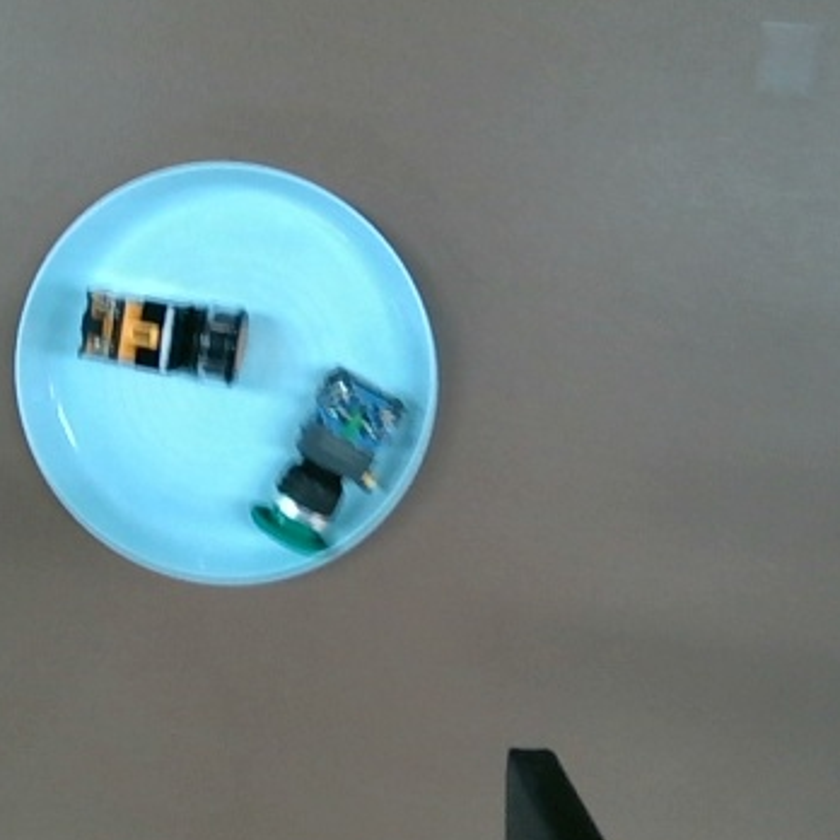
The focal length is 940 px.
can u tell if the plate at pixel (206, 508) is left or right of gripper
It's left for the plate at pixel (206, 508).

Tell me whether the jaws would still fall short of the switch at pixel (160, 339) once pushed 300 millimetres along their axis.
No

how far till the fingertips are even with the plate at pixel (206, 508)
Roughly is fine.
Estimated 11 inches.

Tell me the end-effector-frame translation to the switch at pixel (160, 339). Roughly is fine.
The gripper should go 2 inches left, 3 inches up and 9 inches forward.

